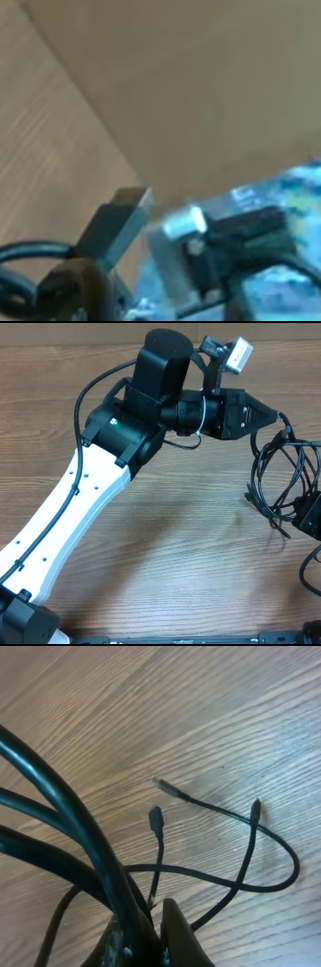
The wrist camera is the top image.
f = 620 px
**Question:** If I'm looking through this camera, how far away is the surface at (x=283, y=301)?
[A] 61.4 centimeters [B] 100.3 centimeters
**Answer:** [B]

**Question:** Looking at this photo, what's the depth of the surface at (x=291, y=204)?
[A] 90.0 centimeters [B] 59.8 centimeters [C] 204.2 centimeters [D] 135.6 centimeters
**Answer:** [A]

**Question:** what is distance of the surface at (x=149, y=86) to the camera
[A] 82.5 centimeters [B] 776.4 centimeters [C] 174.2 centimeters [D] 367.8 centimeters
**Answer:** [A]

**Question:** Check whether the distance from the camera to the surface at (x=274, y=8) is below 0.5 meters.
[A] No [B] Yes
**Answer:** [A]

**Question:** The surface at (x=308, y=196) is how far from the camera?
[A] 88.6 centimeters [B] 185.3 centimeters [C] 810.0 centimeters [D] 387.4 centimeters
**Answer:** [A]

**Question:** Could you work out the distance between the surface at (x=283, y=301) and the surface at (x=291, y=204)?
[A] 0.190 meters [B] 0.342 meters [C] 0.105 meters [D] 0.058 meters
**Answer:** [A]

